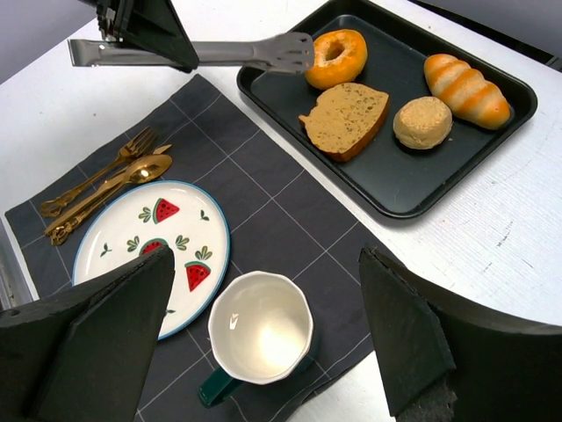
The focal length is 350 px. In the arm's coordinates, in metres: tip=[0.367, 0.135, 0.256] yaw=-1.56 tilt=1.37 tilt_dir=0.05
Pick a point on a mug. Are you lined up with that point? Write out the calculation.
Mug: at (262, 330)
Going straight down, the gripper lands at: (305, 315)
Offset right in the picture ≈ -0.041 m
Offset up in the picture ≈ -0.006 m
Picture right, in the arm's axes = (cos(yaw), sin(yaw)) = (cos(-1.56), sin(-1.56)) = (0.011, -1.000)
Picture up, in the arm's axes = (-sin(yaw), cos(yaw)) = (1.000, 0.011)
Move = offset right × picture right + offset up × picture up = -0.041 × (0.011, -1.000) + (-0.006) × (1.000, 0.011) = (-0.006, 0.041) m
New position = tip + move = (0.367, 0.135) + (-0.006, 0.041) = (0.361, 0.176) m
Length of the move = √((-0.006)² + 0.041²) = 0.041 m
Lined up (within 0.02 m)? 0.041 ≥ 0.02, so no
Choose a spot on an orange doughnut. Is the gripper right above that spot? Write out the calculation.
Orange doughnut: at (334, 54)
Going straight down, the gripper lands at: (305, 315)
Offset right in the picture ≈ 0.042 m
Offset up in the picture ≈ 0.380 m
Picture right, in the arm's axes = (cos(yaw), sin(yaw)) = (cos(-1.56), sin(-1.56)) = (0.011, -1.000)
Picture up, in the arm's axes = (-sin(yaw), cos(yaw)) = (1.000, 0.011)
Move = offset right × picture right + offset up × picture up = 0.042 × (0.011, -1.000) + 0.380 × (1.000, 0.011) = (0.380, -0.038) m
New position = tip + move = (0.367, 0.135) + (0.380, -0.038) = (0.747, 0.097) m
Length of the move = √(0.380² + (-0.038)²) = 0.382 m
Lined up (within 0.02 m)? 0.382 ≥ 0.02, so no
